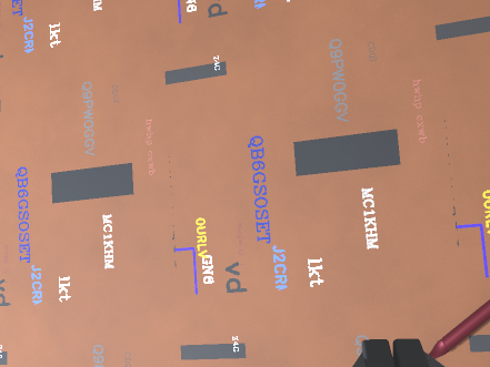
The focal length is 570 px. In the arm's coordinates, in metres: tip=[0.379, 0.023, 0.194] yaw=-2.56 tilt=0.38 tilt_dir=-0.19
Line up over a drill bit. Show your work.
Drill bit: at (467, 327)
Spot straight below the gripper: (444, 277)
Offset right in the picture ≈ 0.010 m
Offset up in the picture ≈ -0.022 m
Picture right, in the arm's axes = (cos(yaw), sin(yaw)) = (cos(-2.56), sin(-2.56)) = (-0.836, -0.549)
Picture up, in the arm's axes = (-sin(yaw), cos(yaw)) = (0.549, -0.836)
Move = offset right * picture right + offset up * picture up = 0.010 * (-0.836, -0.549) + (-0.022) * (0.549, -0.836) = (-0.020, 0.013) m
New position = tip + move = (0.379, 0.023) + (-0.020, 0.013) = (0.359, 0.036) m
Distance to move = sqrt((-0.020)^2 + 0.013^2) = 0.024 m
Lined up before moving (within 0.02 m)? 0.024 >= 0.02, so no
